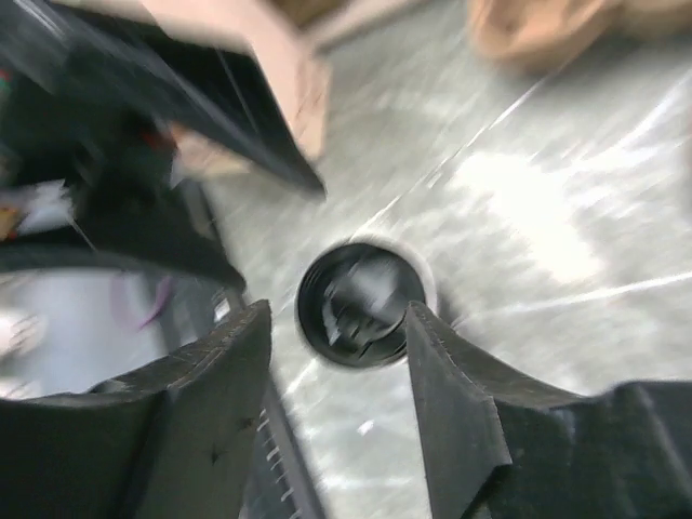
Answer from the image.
Query: From this vantage point, how far off is the surface at (127, 212)? Answer in a sentence.
Result: Along the camera's viewing axis, the surface at (127, 212) is 23.0 cm out.
Query: From this vantage point, how far off is the surface at (431, 106)? Answer in a sentence.
Result: Along the camera's viewing axis, the surface at (431, 106) is 44.3 cm out.
Query: From this vantage point, how far off is the surface at (177, 418)? Answer in a sentence.
Result: Along the camera's viewing axis, the surface at (177, 418) is 7.2 cm out.
Query: From this vantage point, how far off is the surface at (168, 493)? Answer in a sentence.
Result: Along the camera's viewing axis, the surface at (168, 493) is 7.2 cm out.
Query: From this vantage point, how far off is the surface at (85, 28)? Answer in a sentence.
Result: Along the camera's viewing axis, the surface at (85, 28) is 13.2 cm out.
Query: From this vantage point, how far off is the surface at (629, 350)? Answer in a sentence.
Result: Along the camera's viewing axis, the surface at (629, 350) is 30.8 cm out.
Query: Let me know the depth of the surface at (306, 24). Answer in a sentence.
Result: The surface at (306, 24) sits 51.1 cm from the camera.
Query: For the log: distance between the surface at (177, 418) and the surface at (629, 350)? Answer in a sentence.
Result: The direct distance between the surface at (177, 418) and the surface at (629, 350) works out to 33.3 cm.
